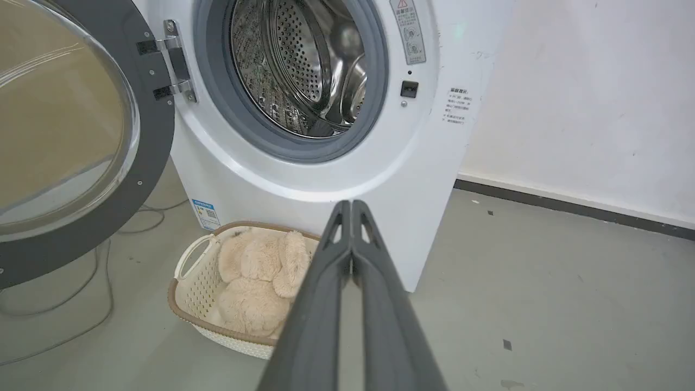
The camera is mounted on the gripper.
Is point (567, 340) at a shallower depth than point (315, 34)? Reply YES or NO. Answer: YES
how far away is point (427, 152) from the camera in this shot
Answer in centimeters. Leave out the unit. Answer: 41.0
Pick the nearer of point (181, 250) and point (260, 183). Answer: point (260, 183)
